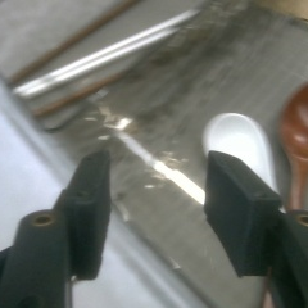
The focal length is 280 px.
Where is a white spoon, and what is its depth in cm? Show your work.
Pixel: (239, 145)
Edges: (206, 125), (274, 160)
Size in the image = √((274 - 206)² + (160 - 125)²) = 76 px
Real size ≈ 5.4 cm
Depth = focal length × real size / size in the image = 280 × 5.4 / 76 = 19.9 cm
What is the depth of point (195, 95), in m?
0.255
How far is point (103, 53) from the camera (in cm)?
28.9
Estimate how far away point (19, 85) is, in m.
0.289
